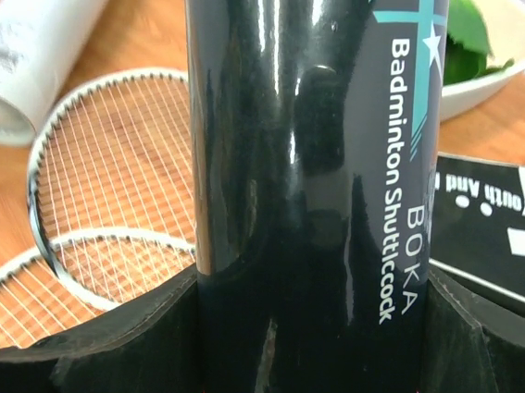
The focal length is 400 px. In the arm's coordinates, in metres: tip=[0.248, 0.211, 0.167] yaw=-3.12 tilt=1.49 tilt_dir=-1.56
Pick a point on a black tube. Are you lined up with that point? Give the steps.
Black tube: pixel (314, 69)
Where the gripper would land, going straight down: (295, 267)
Offset right in the image ≈ -0.009 m (measured parallel to the ground, though from here the point appears right of the landing spot)
Offset up in the image ≈ -0.004 m
Image right, in the arm's axes = (cos(yaw), sin(yaw)) = (cos(-3.12), sin(-3.12)) = (-1.000, -0.022)
Image up, in the arm's axes = (-sin(yaw), cos(yaw)) = (0.022, -1.000)
Move = offset right × image right + offset up × image up = -0.009 × (-1.000, -0.022) + (-0.004) × (0.022, -1.000) = (0.009, 0.004) m
Target = tip + move = (0.248, 0.211) + (0.009, 0.004) = (0.257, 0.215) m
Length of the move = √(0.009² + 0.004²) = 0.010 m
Lined up (within 0.02 m)? 0.010 < 0.02, so yes
